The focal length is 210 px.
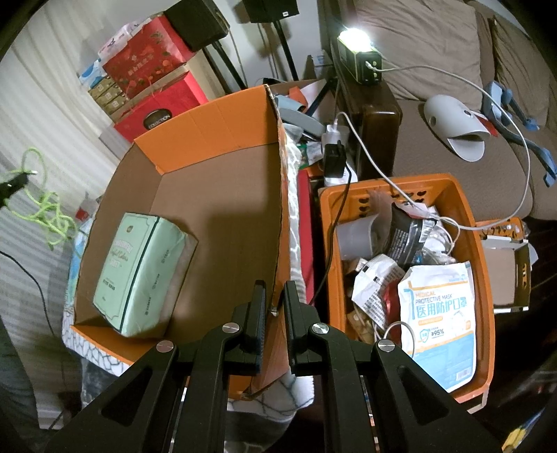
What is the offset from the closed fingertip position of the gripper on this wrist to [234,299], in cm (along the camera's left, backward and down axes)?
(4.1, -8.7, 3.5)

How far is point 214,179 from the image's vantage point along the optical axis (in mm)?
297

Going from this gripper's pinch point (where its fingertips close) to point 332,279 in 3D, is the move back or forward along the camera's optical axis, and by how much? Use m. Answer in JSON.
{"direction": "forward", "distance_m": 0.127}

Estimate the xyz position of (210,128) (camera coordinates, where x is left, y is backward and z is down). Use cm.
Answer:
(8.8, -27.7, -14.7)

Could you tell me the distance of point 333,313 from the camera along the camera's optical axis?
23.2 centimetres

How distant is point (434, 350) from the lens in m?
0.164

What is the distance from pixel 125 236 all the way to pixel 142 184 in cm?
14.4

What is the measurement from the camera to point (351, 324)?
0.827 feet

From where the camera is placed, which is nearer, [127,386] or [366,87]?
[127,386]

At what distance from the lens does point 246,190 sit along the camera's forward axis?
0.890 feet

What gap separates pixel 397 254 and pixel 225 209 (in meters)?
0.225

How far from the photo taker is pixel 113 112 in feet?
1.831

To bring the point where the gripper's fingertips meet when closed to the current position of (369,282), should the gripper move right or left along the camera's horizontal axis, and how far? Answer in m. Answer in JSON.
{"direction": "right", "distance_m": 0.116}

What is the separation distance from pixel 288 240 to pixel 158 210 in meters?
0.257

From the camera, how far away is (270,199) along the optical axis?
25.5 centimetres

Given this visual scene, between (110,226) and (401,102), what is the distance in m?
0.770

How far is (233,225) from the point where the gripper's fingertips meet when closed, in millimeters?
143

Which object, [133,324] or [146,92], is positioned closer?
[133,324]

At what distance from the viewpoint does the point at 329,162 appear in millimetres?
391

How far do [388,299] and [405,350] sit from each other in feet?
0.214

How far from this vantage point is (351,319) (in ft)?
0.830

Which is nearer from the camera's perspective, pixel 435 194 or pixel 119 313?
pixel 119 313

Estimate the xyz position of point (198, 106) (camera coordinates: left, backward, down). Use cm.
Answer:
(10.1, -24.8, -17.1)

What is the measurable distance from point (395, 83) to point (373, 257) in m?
0.579

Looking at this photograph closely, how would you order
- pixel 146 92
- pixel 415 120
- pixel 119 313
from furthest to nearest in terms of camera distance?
pixel 146 92
pixel 415 120
pixel 119 313

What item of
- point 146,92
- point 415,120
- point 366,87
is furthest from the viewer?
point 146,92

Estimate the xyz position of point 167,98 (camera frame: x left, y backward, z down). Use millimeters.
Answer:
(312, -501, -397)
